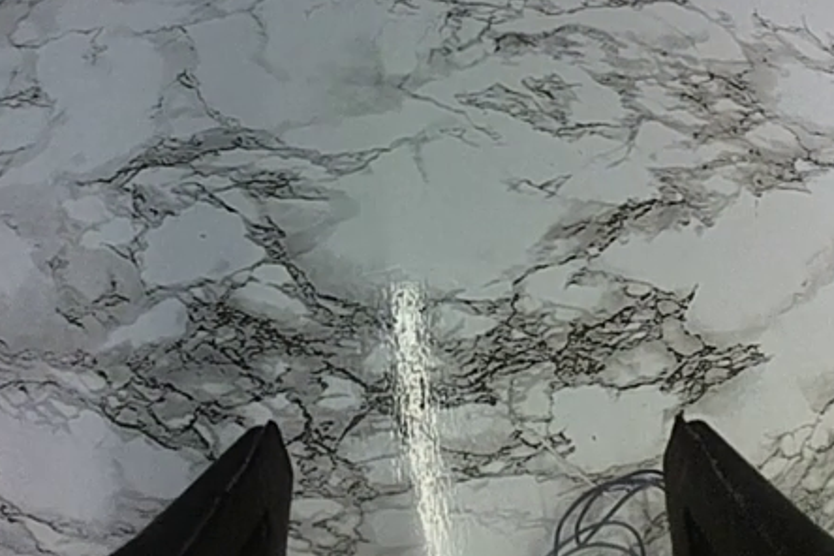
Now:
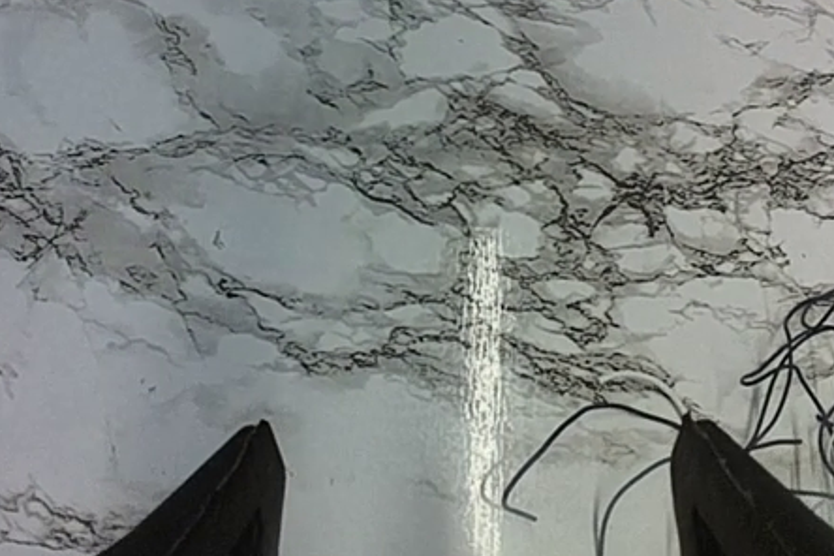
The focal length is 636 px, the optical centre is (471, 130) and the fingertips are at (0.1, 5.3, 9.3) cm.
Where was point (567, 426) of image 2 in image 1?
out of view
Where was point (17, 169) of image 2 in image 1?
out of view
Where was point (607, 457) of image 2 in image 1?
out of view
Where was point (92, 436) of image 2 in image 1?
out of view
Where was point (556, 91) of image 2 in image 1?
[302, 286]
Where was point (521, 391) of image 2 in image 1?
out of view
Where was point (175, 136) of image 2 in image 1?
out of view
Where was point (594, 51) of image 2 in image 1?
[349, 229]
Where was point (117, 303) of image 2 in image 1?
out of view
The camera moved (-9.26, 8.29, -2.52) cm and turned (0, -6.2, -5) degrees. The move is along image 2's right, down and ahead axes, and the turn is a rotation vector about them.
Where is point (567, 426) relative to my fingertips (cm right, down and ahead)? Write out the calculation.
In image 1: out of view, so can't triangulate
Depth ≈ 22.3 cm
Right of the camera ≈ 3.6 cm
Down from the camera ≈ 11.3 cm
From the fingertips = (right, down, depth) - fingertips = (3.6, 11.3, 22.3) - (0.1, 5.3, 9.3) = (3.5, 6.0, 13.0) cm
Between the fingers? no
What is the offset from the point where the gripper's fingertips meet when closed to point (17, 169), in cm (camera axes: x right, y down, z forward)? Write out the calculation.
In image 1: out of view, so can't triangulate
Depth ≈ 23.5 cm
Right of the camera ≈ -20.4 cm
Down from the camera ≈ 1.8 cm
From the fingertips = (right, down, depth) - fingertips = (-20.4, 1.8, 23.5) - (0.1, 5.3, 9.3) = (-20.5, -3.5, 14.2) cm
Between the fingers? no
